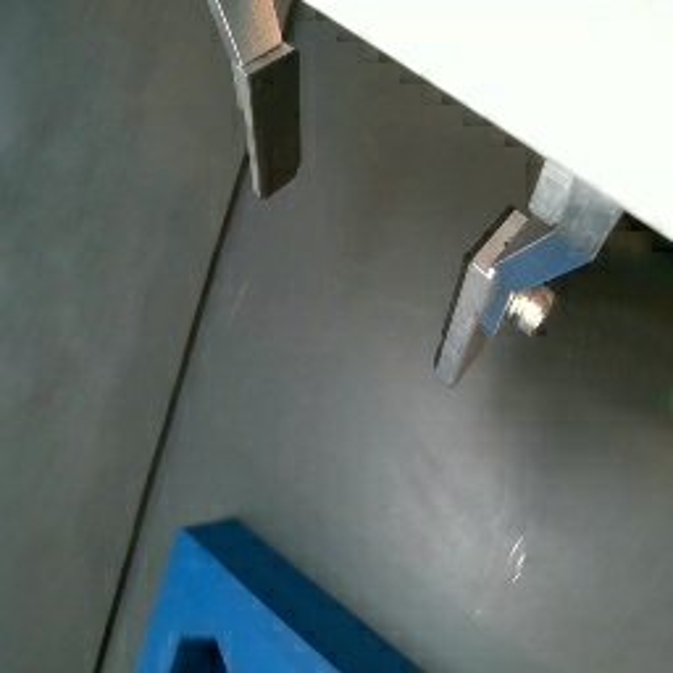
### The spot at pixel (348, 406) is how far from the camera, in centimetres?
24.8

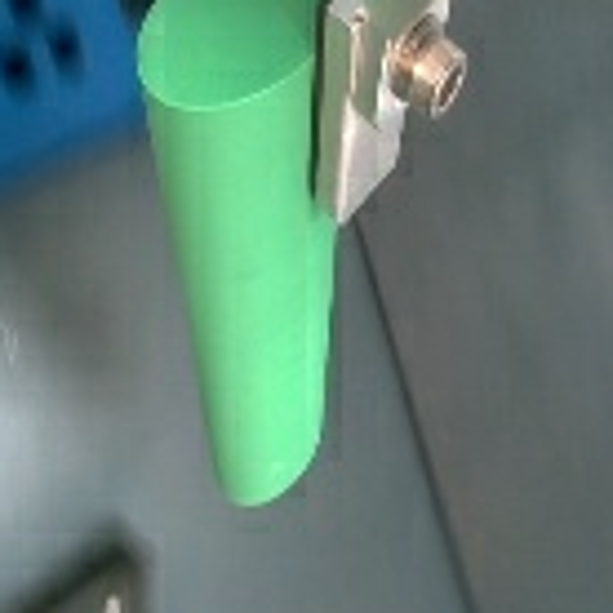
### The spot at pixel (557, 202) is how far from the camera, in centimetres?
44.3

